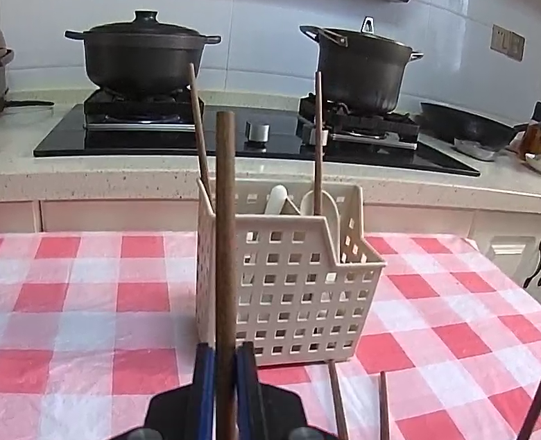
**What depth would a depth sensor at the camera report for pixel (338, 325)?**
About 35.7 cm.

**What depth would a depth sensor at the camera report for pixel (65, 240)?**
About 52.4 cm.

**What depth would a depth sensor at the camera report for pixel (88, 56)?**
About 69.2 cm.

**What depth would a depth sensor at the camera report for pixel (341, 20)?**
About 110.8 cm.

